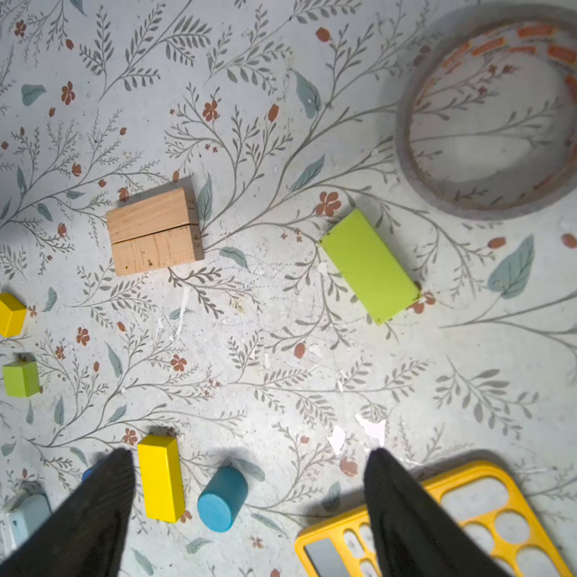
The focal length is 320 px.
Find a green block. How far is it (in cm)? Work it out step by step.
Position in the image: (378, 279)
Edge pixels: (336, 224), (400, 311)
Span in the image = √((400 − 336)² + (311 − 224)²) = 108 px
Physical span ≈ 6.0 cm
Depth = focal length × physical span ÷ span in the image = 320 × 6.0 ÷ 108 = 17.8 cm
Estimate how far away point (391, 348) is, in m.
0.204
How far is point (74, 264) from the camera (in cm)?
29.7
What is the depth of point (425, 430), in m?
0.201
